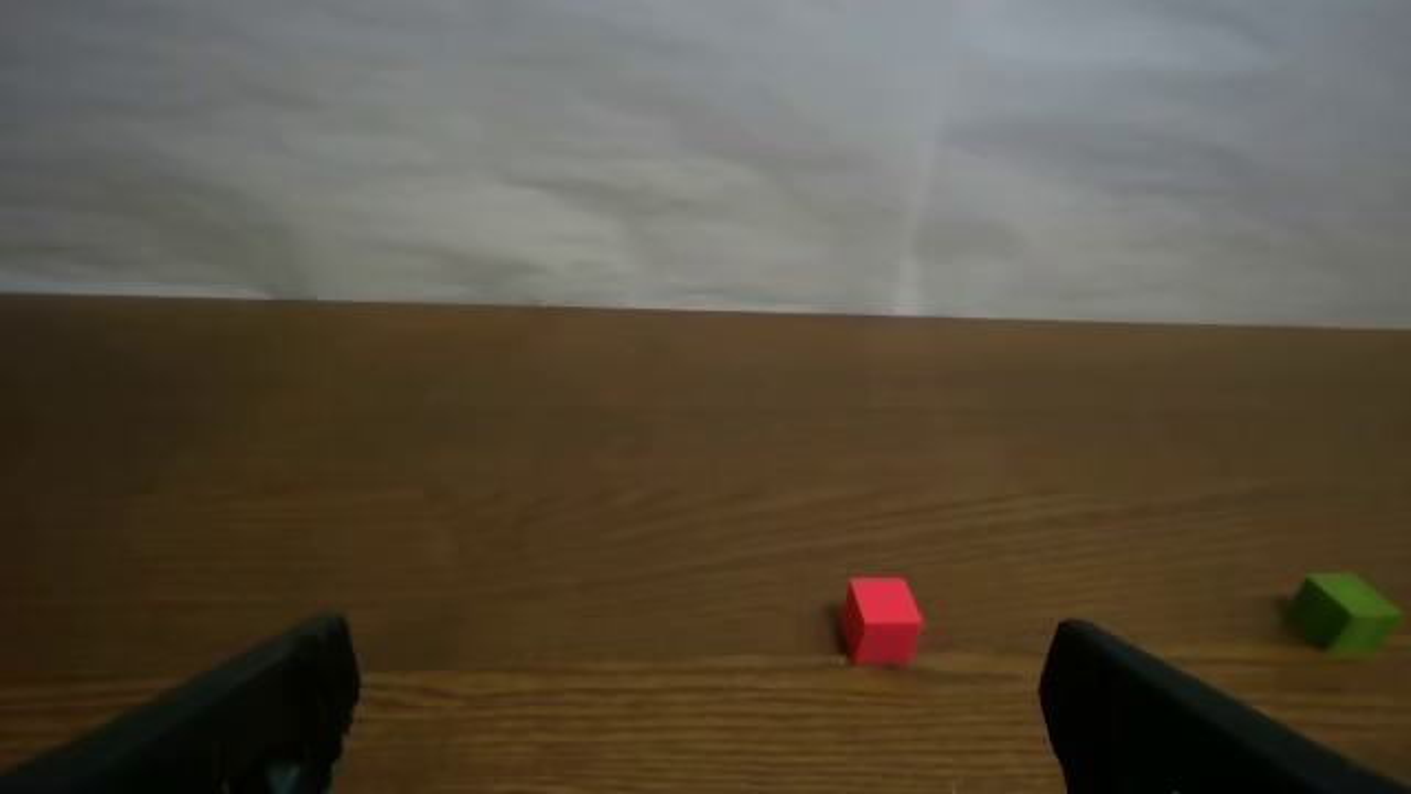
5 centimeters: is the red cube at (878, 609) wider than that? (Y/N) N.
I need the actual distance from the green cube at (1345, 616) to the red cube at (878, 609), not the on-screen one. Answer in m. 0.226 meters.
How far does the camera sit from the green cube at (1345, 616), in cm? 33.1 centimeters.
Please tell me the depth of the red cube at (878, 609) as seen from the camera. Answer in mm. 309 millimeters.
